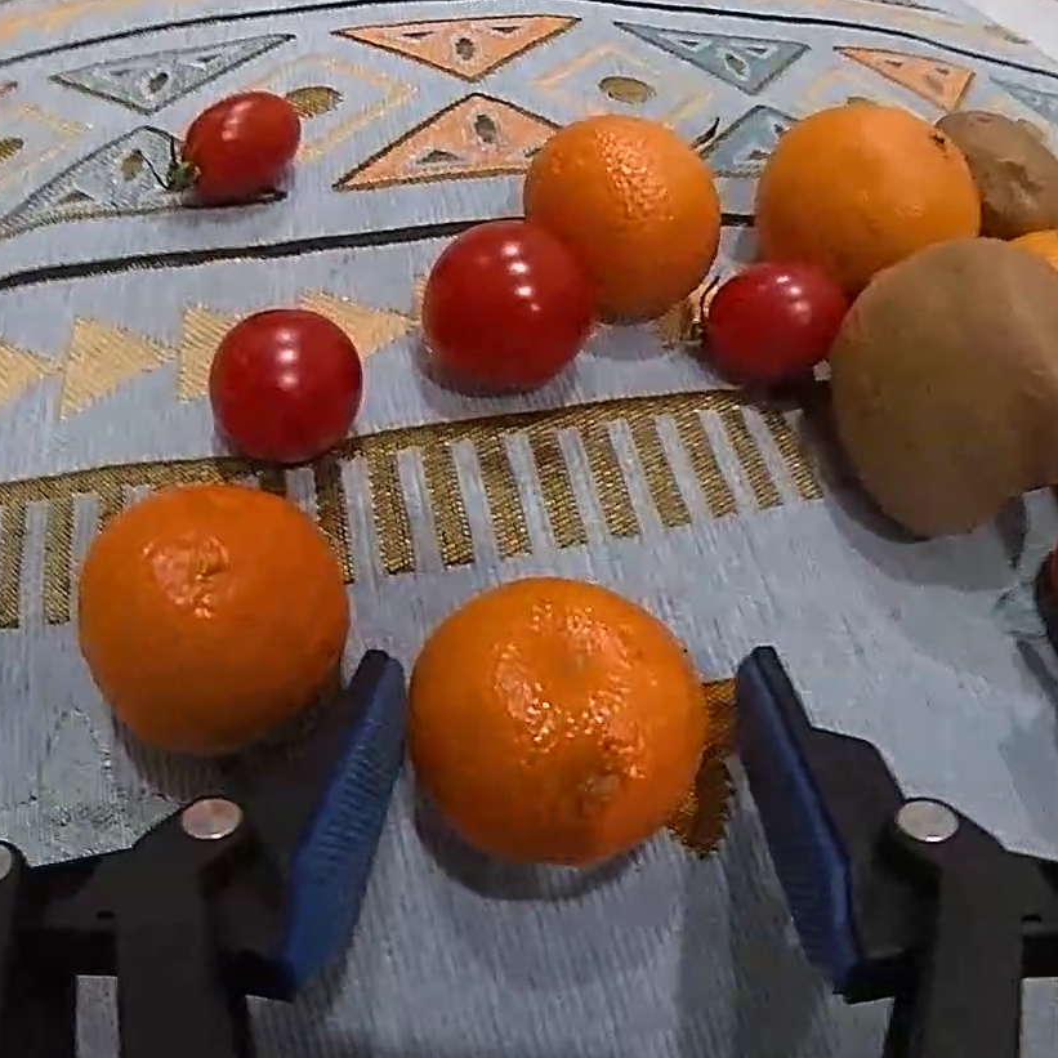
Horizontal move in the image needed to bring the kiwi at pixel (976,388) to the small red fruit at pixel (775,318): left.
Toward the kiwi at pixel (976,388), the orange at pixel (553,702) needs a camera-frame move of 7.6 cm to the right, 4.4 cm up and 3.5 cm forward.
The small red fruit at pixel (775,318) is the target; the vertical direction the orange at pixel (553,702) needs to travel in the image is up.
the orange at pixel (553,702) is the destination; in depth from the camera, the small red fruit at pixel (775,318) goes closer
